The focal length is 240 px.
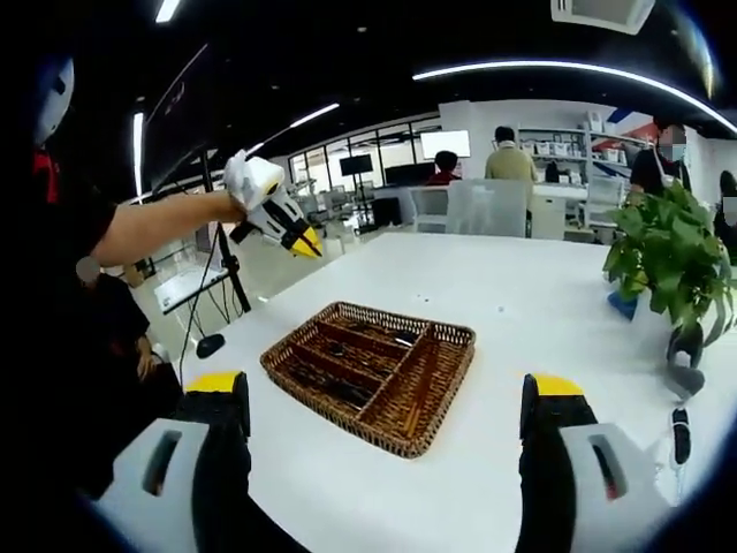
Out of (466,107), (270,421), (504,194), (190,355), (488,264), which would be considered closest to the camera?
(270,421)

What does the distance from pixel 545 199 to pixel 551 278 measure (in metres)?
2.246

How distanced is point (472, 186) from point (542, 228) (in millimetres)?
1815

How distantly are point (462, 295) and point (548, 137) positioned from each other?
510.0cm

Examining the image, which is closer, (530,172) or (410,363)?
(410,363)

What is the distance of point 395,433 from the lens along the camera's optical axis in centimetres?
29.1

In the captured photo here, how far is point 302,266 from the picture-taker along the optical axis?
3.432 metres

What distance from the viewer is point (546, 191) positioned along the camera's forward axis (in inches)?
92.70

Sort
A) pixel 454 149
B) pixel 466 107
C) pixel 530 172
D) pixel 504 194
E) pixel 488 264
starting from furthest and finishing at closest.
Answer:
pixel 466 107 → pixel 454 149 → pixel 530 172 → pixel 504 194 → pixel 488 264

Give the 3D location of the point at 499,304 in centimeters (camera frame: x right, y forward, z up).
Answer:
(29.6, 56.4, -9.2)

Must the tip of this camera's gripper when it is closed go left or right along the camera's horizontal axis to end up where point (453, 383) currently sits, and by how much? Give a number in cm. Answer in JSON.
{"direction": "right", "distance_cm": 9.4}

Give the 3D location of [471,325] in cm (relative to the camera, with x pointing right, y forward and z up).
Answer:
(20.1, 51.5, -12.9)

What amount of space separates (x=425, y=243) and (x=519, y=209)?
532mm

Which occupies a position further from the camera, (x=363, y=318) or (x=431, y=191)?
(x=431, y=191)

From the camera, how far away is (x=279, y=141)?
5.484 meters

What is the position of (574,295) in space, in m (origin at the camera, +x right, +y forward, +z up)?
(0.532, 0.520, -0.075)

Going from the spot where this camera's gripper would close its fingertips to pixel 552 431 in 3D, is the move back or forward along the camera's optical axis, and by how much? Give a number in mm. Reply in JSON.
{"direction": "back", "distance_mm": 77}

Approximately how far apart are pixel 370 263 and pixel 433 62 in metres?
3.838

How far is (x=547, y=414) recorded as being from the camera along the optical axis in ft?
0.200

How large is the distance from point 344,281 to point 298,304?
18.4 centimetres

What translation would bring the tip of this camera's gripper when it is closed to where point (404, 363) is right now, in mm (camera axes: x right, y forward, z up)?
(26, 261, -106)

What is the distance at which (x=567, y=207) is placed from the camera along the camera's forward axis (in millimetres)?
2271

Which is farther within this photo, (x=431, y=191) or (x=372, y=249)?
(x=431, y=191)

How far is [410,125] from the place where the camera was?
5.222m

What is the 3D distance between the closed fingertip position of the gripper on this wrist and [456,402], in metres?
0.286

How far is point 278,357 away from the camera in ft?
1.506

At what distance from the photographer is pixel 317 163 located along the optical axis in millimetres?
5708
